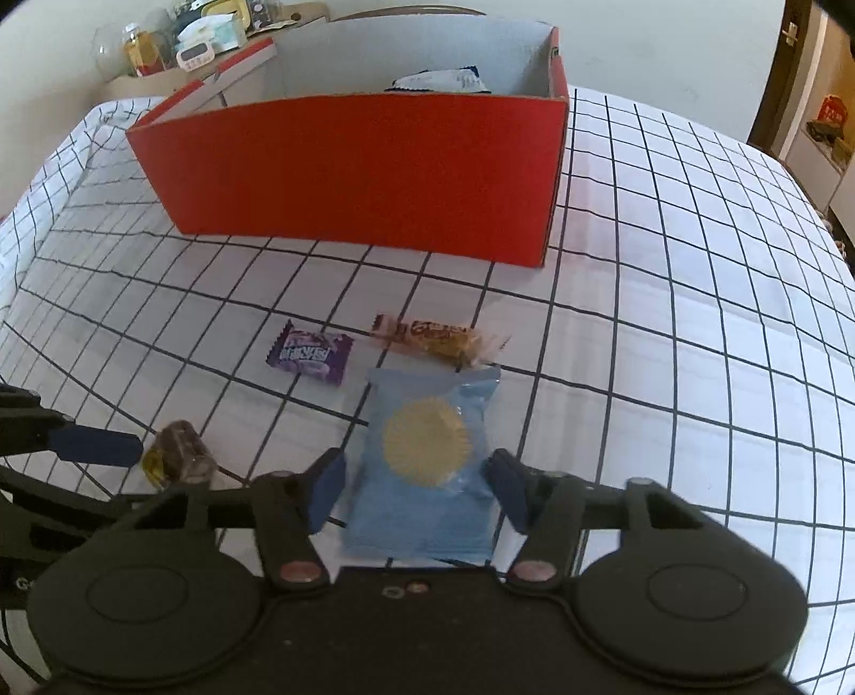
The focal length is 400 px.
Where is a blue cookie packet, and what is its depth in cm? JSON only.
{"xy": [399, 517], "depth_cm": 13.7}
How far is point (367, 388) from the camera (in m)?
0.19
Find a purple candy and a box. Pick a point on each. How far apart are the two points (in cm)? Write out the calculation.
Purple candy: pixel (319, 355), depth: about 19.2 cm
Box: pixel (292, 141), depth: about 17.4 cm
Difference in the image plane: about 11.2 cm
Depth difference = 19.2 - 17.4 = 1.8 cm
Straight-line distance = sqrt(difference in the image plane^2 + depth difference^2) = sqrt(11.2^2 + 1.8^2) = 11.3 cm
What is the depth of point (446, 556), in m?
0.13
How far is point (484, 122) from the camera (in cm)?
14.5
